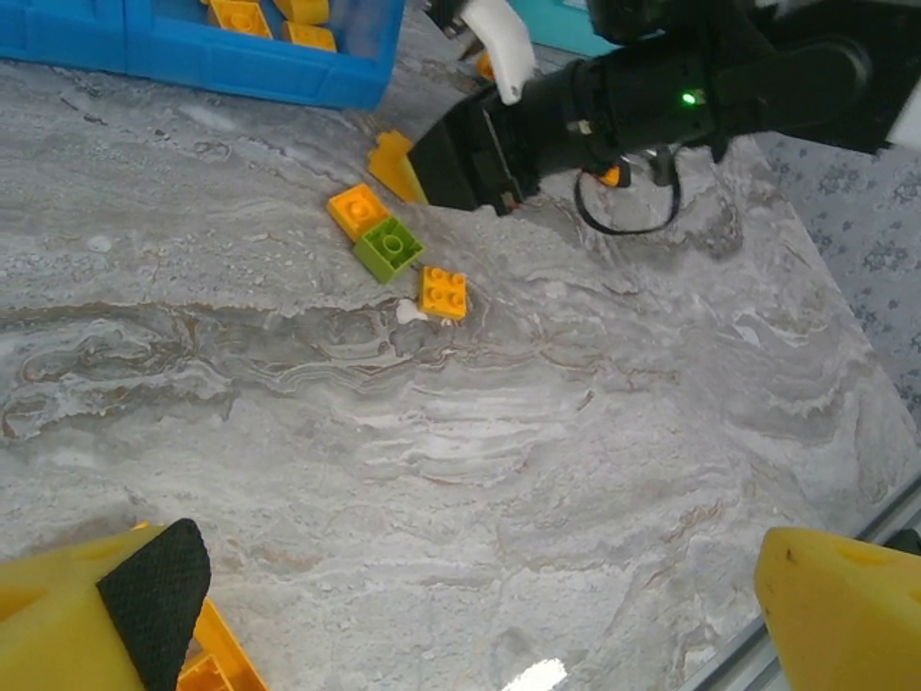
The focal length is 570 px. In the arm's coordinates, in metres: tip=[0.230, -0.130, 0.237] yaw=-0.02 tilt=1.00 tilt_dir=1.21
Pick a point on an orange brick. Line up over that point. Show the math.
Orange brick: pixel (356, 209)
Spot straight below the gripper: (264, 606)
Error right in the image ≈ 0.019 m
Error up in the image ≈ 0.241 m
Image right, in the arm's axes = (cos(yaw), sin(yaw)) = (cos(-0.02), sin(-0.02)) = (1.000, -0.020)
Image up, in the arm's axes = (-sin(yaw), cos(yaw)) = (0.020, 1.000)
Move = error right * image right + error up * image up = 0.019 * (1.000, -0.020) + 0.241 * (0.020, 1.000) = (0.024, 0.241) m
Goal = tip + move = (0.230, -0.130) + (0.024, 0.241) = (0.254, 0.111) m
Length of the move = sqrt(0.024^2 + 0.241^2) = 0.242 m
Lined up before moving (within 0.02 m)? 0.242 >= 0.02, so no
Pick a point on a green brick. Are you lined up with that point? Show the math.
Green brick: pixel (389, 248)
Spot straight below the gripper: (264, 606)
Error right in the image ≈ 0.041 m
Error up in the image ≈ 0.209 m
Image right, in the arm's axes = (cos(yaw), sin(yaw)) = (cos(-0.02), sin(-0.02)) = (1.000, -0.020)
Image up, in the arm's axes = (-sin(yaw), cos(yaw)) = (0.020, 1.000)
Move = error right * image right + error up * image up = 0.041 * (1.000, -0.020) + 0.209 * (0.020, 1.000) = (0.045, 0.208) m
Goal = tip + move = (0.230, -0.130) + (0.045, 0.208) = (0.275, 0.078) m
Length of the move = sqrt(0.045^2 + 0.208^2) = 0.213 m
Lined up (within 0.02 m)? 0.213 >= 0.02, so no
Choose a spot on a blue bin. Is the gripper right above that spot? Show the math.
Blue bin: pixel (159, 39)
Spot straight below the gripper: (264, 606)
Error right in the image ≈ -0.110 m
Error up in the image ≈ 0.277 m
Image right, in the arm's axes = (cos(yaw), sin(yaw)) = (cos(-0.02), sin(-0.02)) = (1.000, -0.020)
Image up, in the arm's axes = (-sin(yaw), cos(yaw)) = (0.020, 1.000)
Move = error right * image right + error up * image up = -0.110 * (1.000, -0.020) + 0.277 * (0.020, 1.000) = (-0.104, 0.279) m
Goal = tip + move = (0.230, -0.130) + (-0.104, 0.279) = (0.126, 0.149) m
Length of the move = sqrt((-0.104)^2 + 0.279^2) = 0.298 m
Lined up (within 0.02 m)? 0.298 >= 0.02, so no
